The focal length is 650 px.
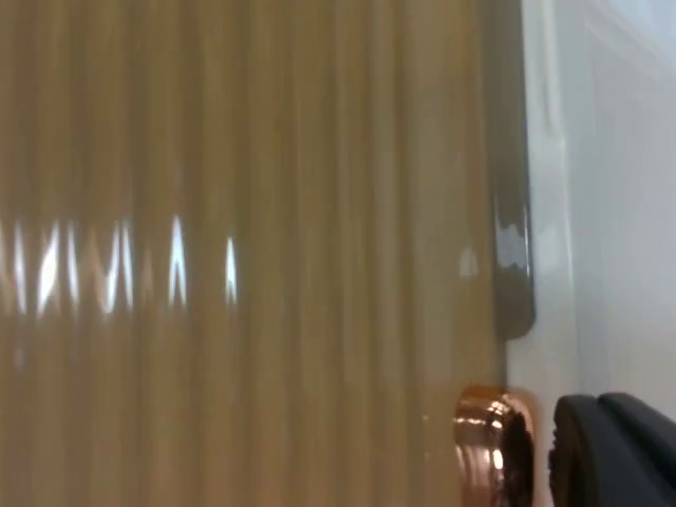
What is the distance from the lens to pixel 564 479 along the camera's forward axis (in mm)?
113

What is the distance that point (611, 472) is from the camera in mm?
89

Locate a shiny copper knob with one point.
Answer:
(490, 438)

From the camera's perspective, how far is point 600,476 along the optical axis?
0.09m
